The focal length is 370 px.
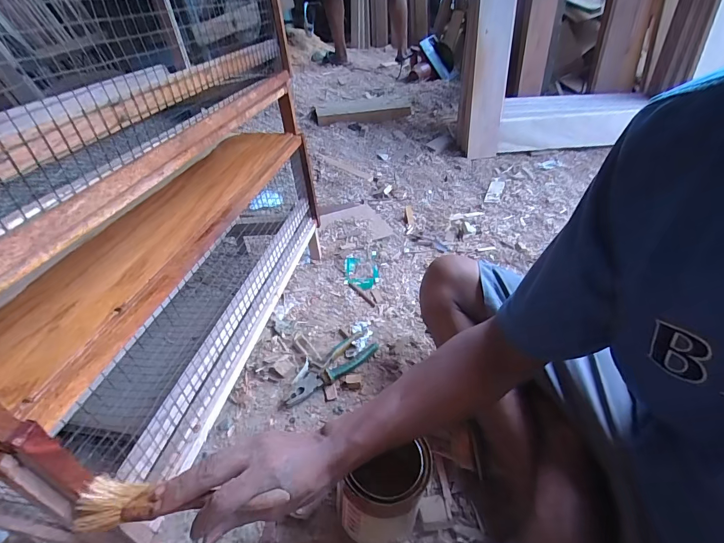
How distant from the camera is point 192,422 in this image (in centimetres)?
48.1

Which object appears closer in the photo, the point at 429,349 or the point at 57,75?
the point at 57,75

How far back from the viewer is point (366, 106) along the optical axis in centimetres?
159.6

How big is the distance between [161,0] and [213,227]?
24.2 centimetres

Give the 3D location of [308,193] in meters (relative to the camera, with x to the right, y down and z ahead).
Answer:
(-0.120, -0.175, 0.845)

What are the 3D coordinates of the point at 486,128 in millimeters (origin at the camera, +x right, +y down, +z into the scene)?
(445, -512, 1336)

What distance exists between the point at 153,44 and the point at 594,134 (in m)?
1.40

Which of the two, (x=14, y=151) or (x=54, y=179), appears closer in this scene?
(x=14, y=151)

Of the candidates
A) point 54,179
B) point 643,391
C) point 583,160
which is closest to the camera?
point 54,179

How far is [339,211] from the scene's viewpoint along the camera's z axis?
1074mm

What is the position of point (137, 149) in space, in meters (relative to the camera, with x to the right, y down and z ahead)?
(-0.220, -0.119, 0.366)

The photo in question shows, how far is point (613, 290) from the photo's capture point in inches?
11.53

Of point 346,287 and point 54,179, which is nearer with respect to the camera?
point 54,179

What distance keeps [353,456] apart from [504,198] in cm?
95.2

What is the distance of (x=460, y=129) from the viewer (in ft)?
4.72

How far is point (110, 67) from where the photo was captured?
33.0cm

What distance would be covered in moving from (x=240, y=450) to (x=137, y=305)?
174mm

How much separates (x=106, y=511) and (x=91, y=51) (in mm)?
387

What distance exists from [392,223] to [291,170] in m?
0.36

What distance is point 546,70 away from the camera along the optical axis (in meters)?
1.49

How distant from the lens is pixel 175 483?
12.73 inches

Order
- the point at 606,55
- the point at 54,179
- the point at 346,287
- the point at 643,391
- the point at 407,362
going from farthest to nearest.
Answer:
the point at 606,55, the point at 346,287, the point at 407,362, the point at 643,391, the point at 54,179

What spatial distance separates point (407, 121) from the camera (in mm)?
1553
